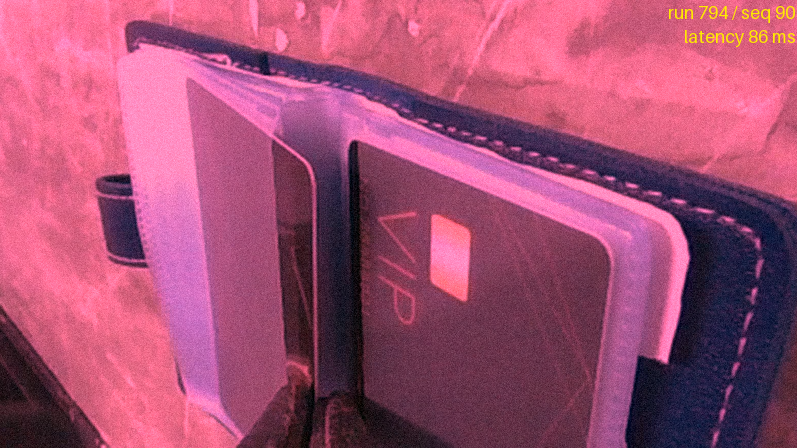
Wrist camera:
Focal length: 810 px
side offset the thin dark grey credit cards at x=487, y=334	right: 0.9 inches
